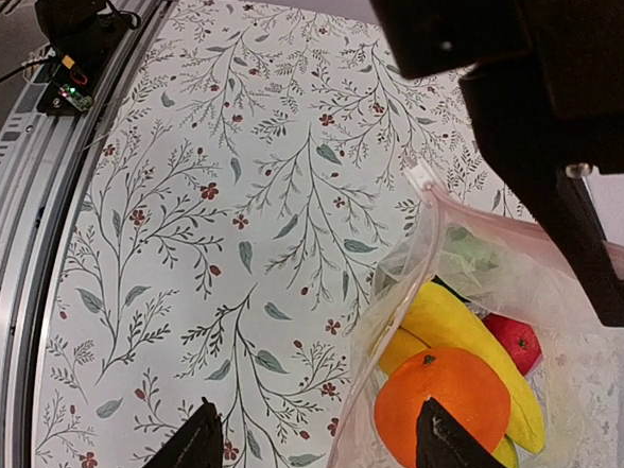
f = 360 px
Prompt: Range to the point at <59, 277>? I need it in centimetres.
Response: 28.8

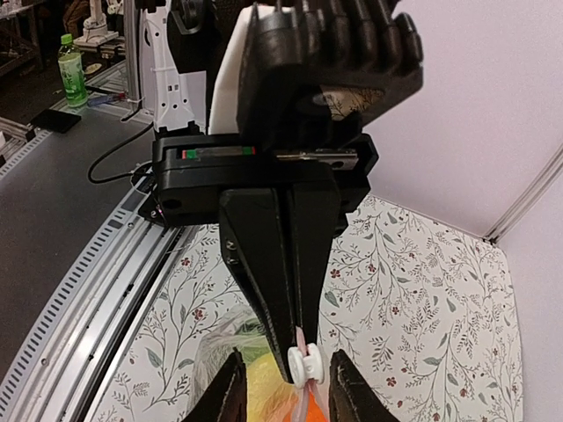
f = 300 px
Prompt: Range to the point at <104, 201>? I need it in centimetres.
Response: 50.1

